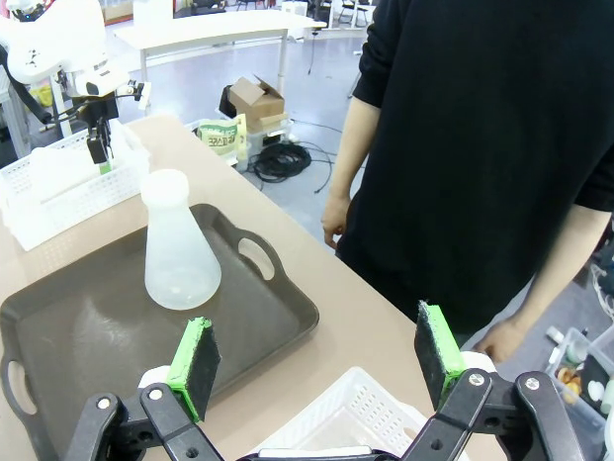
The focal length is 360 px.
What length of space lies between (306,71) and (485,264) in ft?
11.374

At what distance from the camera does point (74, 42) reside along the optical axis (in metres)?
0.420

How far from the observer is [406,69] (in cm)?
41.9

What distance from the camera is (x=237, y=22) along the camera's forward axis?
1.789m

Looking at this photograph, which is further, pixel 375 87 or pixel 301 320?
pixel 375 87

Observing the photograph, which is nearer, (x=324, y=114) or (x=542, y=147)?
(x=542, y=147)

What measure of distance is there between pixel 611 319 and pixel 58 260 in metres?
2.314

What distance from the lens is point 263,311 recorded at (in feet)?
1.492

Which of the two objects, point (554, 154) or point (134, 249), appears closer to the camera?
point (554, 154)

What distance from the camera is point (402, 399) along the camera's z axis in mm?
382

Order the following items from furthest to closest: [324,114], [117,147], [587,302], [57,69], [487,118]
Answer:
[324,114]
[587,302]
[117,147]
[57,69]
[487,118]

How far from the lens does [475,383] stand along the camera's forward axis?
0.275ft

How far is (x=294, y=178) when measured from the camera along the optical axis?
2078 mm

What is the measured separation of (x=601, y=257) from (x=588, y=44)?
1974 mm

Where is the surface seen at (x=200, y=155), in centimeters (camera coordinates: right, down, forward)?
(-21.9, -15.4, 70.8)

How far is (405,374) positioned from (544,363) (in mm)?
1285

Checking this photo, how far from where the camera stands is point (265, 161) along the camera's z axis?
210.0 cm

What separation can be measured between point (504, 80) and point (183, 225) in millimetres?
391

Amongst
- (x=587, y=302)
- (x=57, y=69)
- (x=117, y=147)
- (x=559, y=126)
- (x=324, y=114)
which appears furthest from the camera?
(x=324, y=114)

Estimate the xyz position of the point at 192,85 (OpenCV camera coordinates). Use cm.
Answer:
(-110.1, -139.4, 314.9)

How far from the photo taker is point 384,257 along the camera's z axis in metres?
0.558

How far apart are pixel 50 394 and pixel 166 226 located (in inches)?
10.27

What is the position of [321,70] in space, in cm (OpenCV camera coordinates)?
(15.4, -168.6, 354.5)
